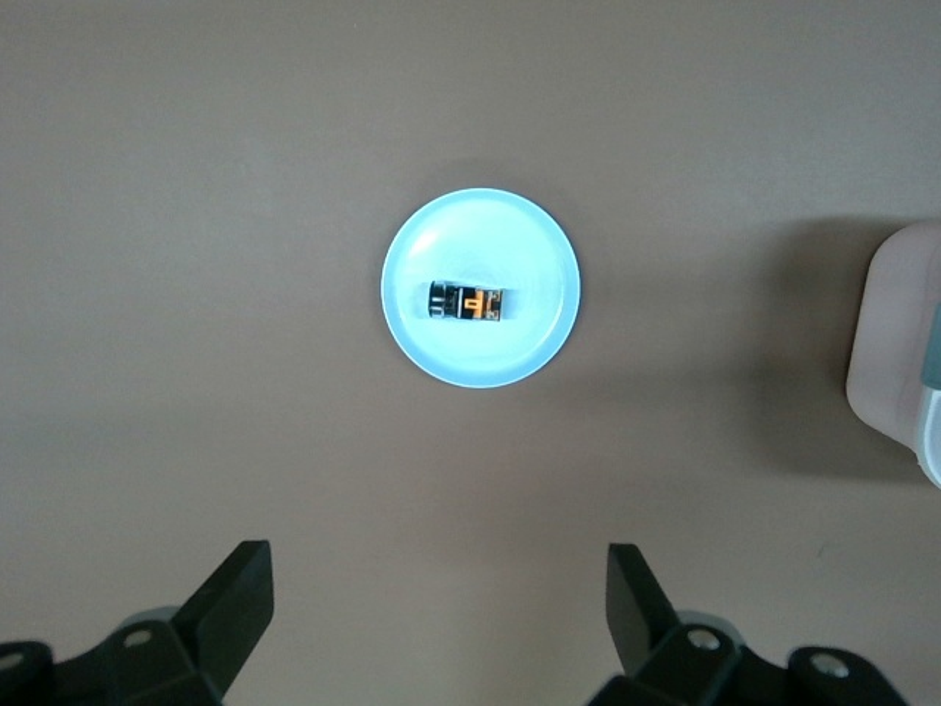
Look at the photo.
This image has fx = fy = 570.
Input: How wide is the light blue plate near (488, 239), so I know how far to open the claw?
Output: 18.6 cm
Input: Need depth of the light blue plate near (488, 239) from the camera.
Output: 53.4 cm
